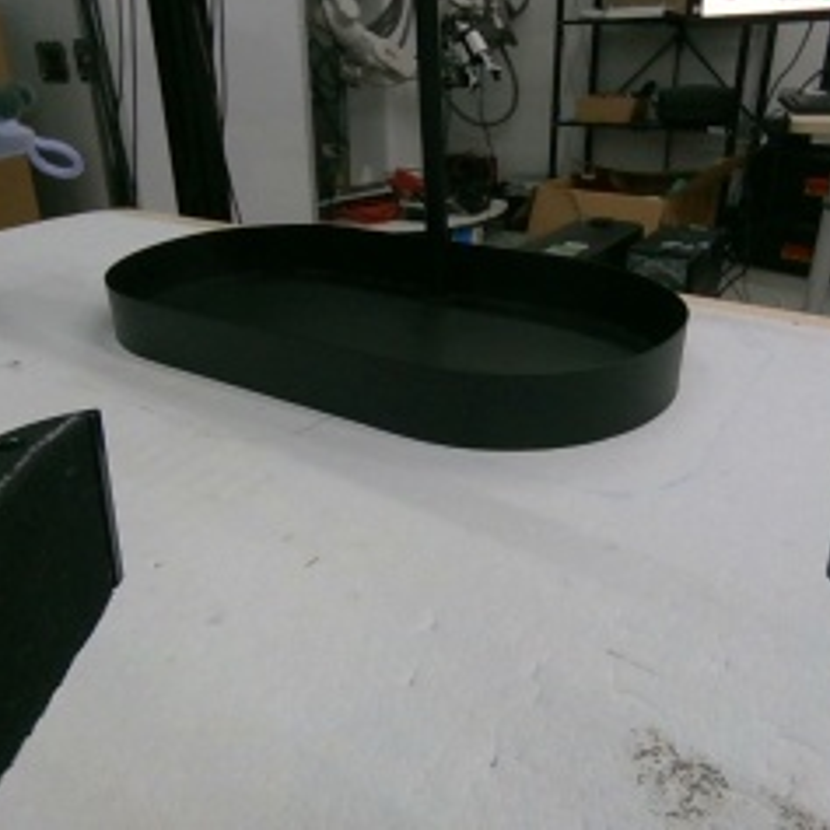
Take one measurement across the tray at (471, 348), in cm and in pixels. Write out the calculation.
Actual size ≈ 25.1 cm
Opposite edges: (111, 294), (676, 375)
Size in the image = sqrt((676 - 111)^2 + (375 - 294)^2) = 571 px
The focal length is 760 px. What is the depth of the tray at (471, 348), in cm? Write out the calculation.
Depth = focal length * actual size / size in the image = 760 * 25.1 / 571 = 33.4 cm
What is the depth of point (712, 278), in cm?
183.9
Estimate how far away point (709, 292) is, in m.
1.851
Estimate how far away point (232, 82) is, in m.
2.262
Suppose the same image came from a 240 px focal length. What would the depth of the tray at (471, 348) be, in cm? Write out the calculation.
Depth = focal length * actual size / size in the image = 240 * 25.1 / 571 = 10.5 cm
